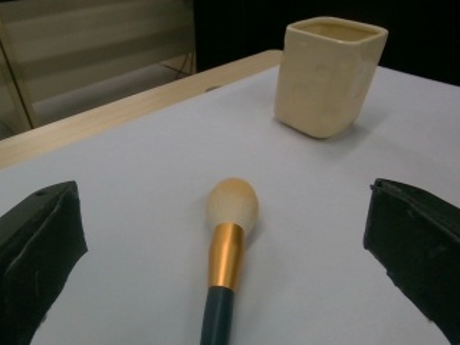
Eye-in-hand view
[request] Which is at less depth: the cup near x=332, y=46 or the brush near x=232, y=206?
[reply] brush
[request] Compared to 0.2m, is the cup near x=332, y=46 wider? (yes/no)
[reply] No
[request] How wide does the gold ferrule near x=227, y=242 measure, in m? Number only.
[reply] 0.021
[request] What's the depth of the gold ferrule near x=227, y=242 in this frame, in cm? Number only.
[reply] 20.7
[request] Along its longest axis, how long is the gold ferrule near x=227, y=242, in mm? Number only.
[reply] 43
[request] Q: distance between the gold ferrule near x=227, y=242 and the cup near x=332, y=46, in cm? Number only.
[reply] 21.0
